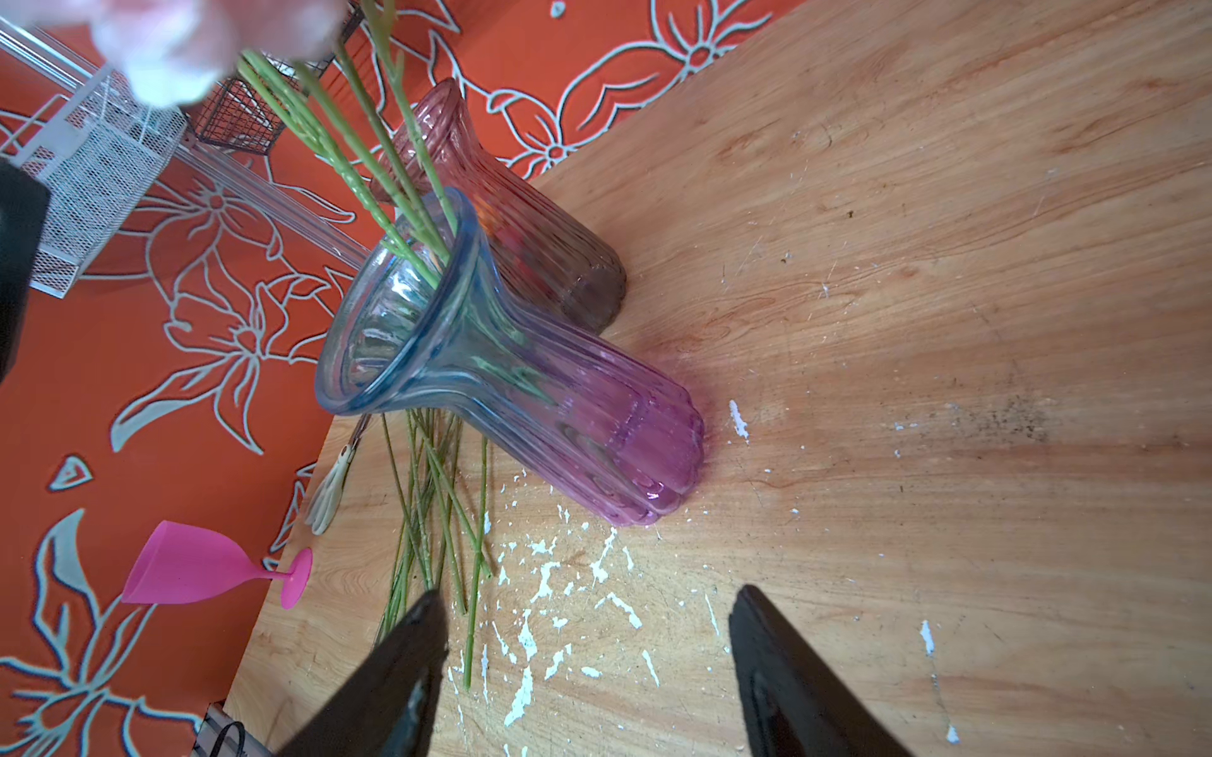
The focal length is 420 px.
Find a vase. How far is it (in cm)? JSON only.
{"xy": [456, 348], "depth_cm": 15.8}
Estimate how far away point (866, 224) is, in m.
0.296
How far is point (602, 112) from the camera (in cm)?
58.4
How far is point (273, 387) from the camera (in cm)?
74.7
